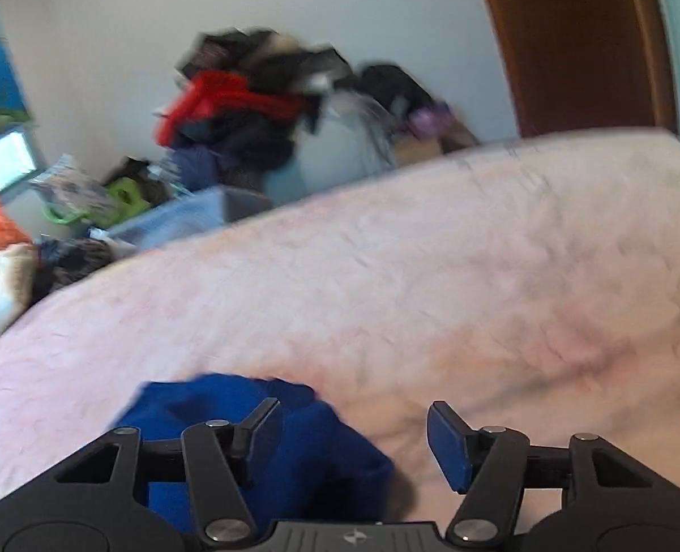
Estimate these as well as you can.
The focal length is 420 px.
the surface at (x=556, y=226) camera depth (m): 0.308
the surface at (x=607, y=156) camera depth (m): 0.376
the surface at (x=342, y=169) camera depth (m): 1.709
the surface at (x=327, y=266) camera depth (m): 0.396
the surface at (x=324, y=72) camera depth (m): 1.742
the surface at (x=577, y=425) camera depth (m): 0.165
